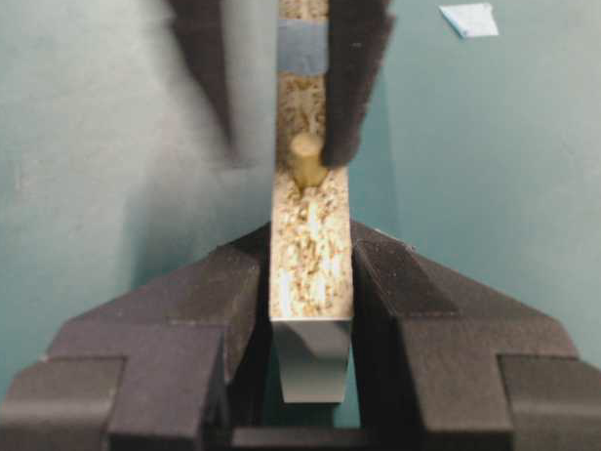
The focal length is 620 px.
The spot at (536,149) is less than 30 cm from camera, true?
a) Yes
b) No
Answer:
a) Yes
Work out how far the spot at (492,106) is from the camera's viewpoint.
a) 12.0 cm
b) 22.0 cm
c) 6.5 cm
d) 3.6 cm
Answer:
b) 22.0 cm
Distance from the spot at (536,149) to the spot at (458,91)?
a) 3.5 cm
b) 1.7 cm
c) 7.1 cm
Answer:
a) 3.5 cm
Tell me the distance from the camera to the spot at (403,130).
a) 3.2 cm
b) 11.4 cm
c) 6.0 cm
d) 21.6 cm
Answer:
d) 21.6 cm
